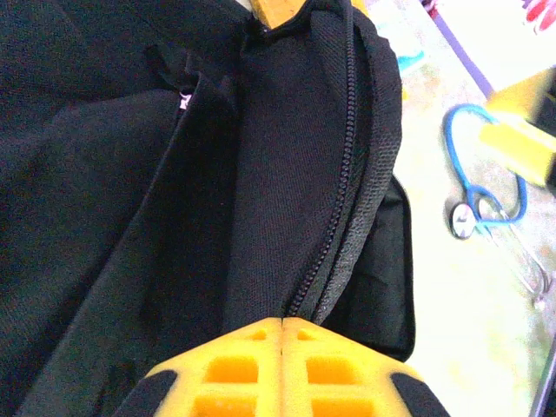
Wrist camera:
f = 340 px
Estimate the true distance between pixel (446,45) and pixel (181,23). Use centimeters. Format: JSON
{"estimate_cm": 44.8}
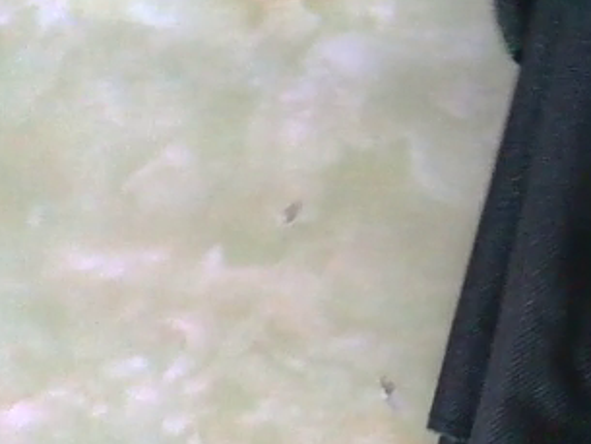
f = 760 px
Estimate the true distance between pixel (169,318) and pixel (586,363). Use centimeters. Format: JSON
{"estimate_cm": 13.1}
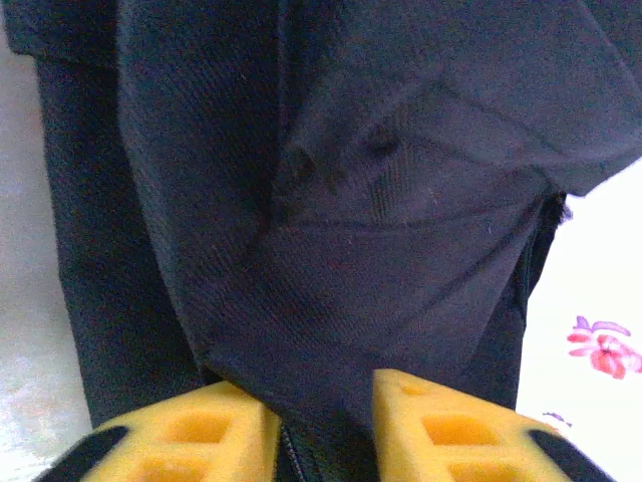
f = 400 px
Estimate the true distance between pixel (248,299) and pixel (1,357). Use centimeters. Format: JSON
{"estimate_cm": 6.5}
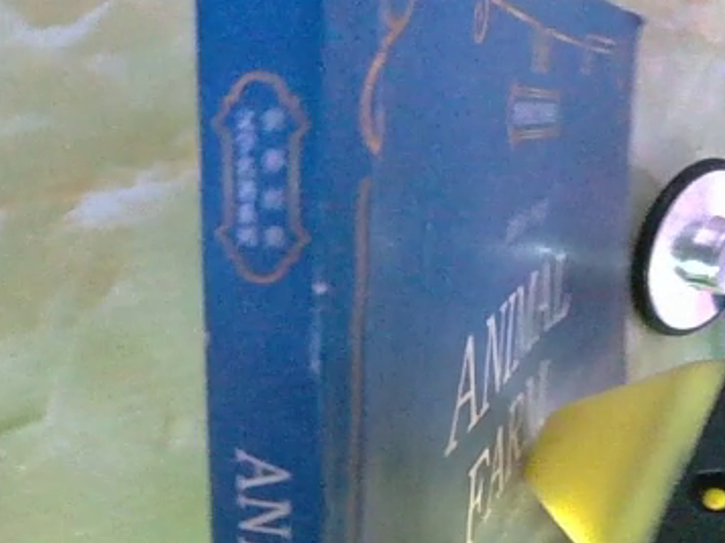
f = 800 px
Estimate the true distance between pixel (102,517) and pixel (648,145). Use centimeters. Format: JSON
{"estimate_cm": 15.8}
